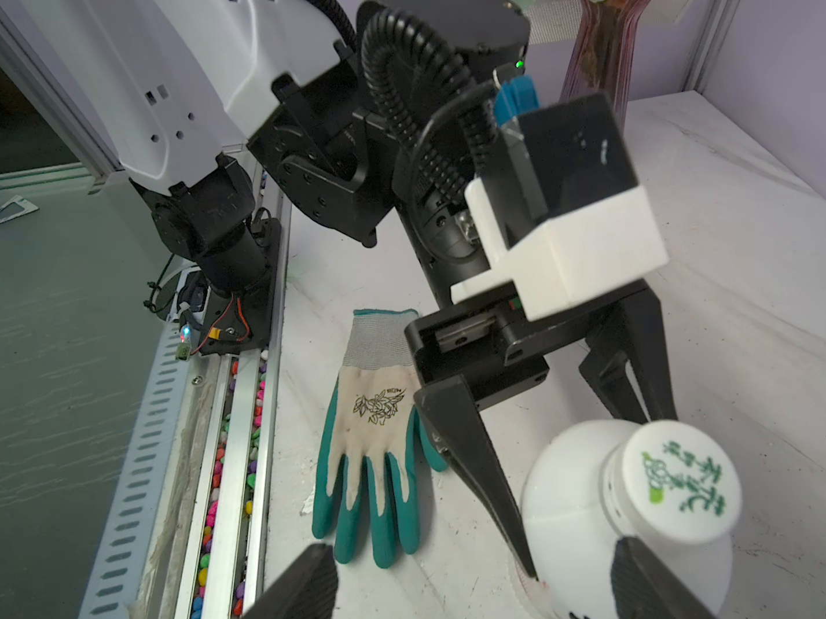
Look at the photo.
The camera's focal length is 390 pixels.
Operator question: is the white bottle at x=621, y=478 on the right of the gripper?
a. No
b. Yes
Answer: b. Yes
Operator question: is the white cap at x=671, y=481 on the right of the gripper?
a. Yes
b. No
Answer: a. Yes
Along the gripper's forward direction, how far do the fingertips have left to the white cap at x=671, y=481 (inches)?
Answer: 0.5 inches
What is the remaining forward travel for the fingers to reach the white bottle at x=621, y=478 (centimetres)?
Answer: 1.4 centimetres
